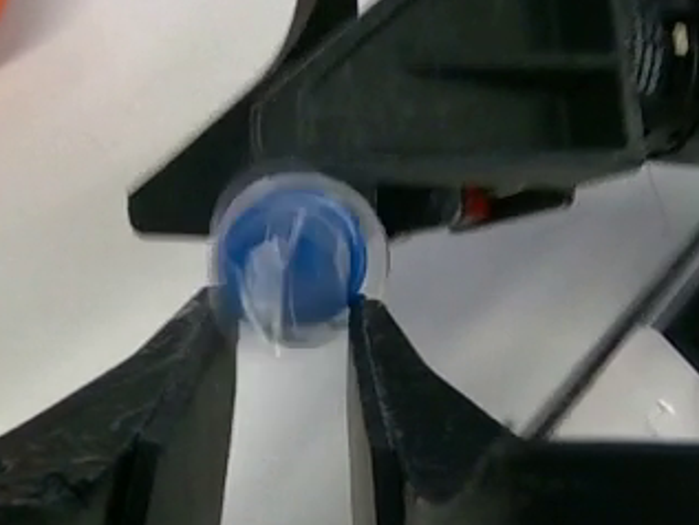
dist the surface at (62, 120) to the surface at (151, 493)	14.5 inches
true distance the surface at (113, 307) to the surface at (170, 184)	7.0 inches
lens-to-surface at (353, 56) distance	6.5 inches
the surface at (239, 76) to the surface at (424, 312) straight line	6.2 inches
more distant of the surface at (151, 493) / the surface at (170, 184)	the surface at (170, 184)
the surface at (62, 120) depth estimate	16.3 inches
